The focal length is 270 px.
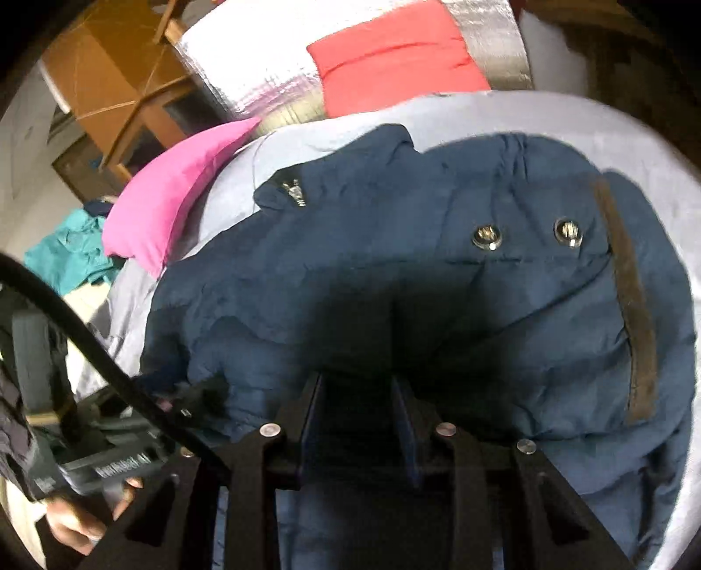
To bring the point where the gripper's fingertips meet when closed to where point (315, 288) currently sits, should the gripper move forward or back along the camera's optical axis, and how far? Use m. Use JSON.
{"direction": "forward", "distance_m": 0.028}

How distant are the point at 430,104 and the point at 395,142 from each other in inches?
11.28

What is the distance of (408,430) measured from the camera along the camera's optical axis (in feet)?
0.275

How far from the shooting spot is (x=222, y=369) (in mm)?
160

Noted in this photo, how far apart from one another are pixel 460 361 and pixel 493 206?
0.291 feet

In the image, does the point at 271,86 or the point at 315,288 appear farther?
the point at 271,86

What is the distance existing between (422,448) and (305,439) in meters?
0.036

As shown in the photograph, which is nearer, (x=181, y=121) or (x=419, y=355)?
(x=419, y=355)

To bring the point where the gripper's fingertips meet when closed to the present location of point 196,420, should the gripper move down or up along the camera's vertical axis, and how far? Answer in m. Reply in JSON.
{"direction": "down", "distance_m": 0.034}

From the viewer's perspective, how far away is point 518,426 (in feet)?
0.297

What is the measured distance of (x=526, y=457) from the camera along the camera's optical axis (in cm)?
6.1

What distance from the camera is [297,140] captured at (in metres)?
0.441

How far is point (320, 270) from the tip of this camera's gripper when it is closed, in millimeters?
70

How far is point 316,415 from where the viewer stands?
0.315ft

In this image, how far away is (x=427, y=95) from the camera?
1.373 feet

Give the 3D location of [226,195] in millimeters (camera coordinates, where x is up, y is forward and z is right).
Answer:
(220, 449, -249)

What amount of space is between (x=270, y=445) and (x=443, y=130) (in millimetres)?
377

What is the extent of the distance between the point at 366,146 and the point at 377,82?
1.404 ft

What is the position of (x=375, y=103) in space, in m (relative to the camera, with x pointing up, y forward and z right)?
(0.457, 0.473, 0.047)

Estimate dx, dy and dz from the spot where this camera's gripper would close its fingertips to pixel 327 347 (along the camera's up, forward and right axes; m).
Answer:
(0.017, 0.008, -0.015)

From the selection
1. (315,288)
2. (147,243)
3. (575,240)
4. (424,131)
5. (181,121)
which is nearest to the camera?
(575,240)

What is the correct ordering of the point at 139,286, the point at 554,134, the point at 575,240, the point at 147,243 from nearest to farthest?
1. the point at 575,240
2. the point at 554,134
3. the point at 147,243
4. the point at 139,286

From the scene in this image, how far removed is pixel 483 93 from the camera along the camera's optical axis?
1.162 ft

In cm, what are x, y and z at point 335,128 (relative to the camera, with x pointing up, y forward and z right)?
(35.0, 43.8, -3.7)

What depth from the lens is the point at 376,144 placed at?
0.736 ft

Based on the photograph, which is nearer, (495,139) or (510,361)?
(510,361)

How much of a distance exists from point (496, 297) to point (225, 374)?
0.163 m
